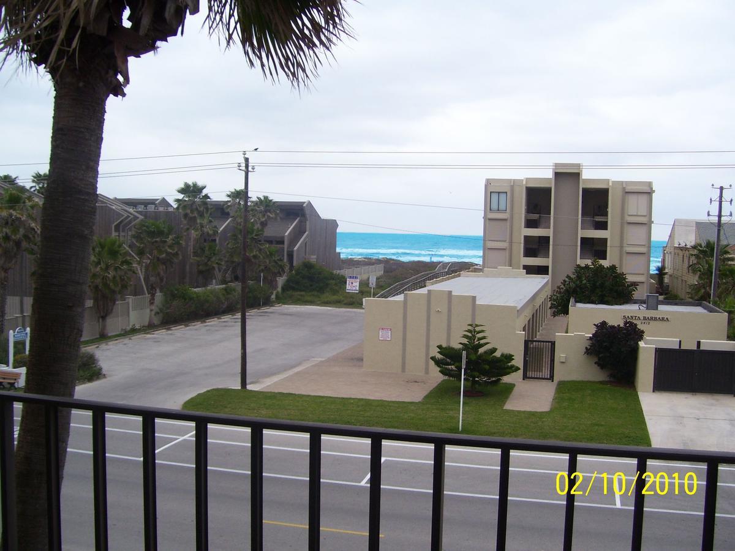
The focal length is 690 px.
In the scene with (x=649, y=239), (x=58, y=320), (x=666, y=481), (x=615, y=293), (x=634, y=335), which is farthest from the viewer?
(x=649, y=239)

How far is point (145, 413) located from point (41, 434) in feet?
3.44

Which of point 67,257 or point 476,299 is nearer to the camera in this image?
point 67,257

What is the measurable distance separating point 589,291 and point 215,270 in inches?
1173

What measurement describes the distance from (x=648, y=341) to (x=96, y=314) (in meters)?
28.8

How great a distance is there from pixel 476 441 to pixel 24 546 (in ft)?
9.43

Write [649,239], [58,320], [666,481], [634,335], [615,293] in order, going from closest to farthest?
1. [666,481]
2. [58,320]
3. [634,335]
4. [615,293]
5. [649,239]

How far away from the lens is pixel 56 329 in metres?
4.23

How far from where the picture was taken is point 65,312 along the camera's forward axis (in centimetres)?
425

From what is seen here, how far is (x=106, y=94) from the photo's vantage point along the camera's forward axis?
4414mm

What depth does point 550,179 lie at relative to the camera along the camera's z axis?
5944cm

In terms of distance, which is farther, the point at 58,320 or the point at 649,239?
the point at 649,239

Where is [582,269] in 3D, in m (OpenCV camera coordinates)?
(12.67, -0.38, 40.97)

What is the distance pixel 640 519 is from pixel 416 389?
2533 cm

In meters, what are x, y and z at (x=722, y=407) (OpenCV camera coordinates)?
(11.88, 4.42, 23.23)

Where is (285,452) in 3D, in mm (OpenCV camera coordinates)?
(-550, 1183, 4633)

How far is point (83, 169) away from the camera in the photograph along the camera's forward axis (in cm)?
430

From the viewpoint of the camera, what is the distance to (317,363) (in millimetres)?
33438

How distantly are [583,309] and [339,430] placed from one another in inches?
1194

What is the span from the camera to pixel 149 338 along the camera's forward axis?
131 ft

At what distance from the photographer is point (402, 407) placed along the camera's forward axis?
23.1 meters

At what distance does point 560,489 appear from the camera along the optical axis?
3666mm
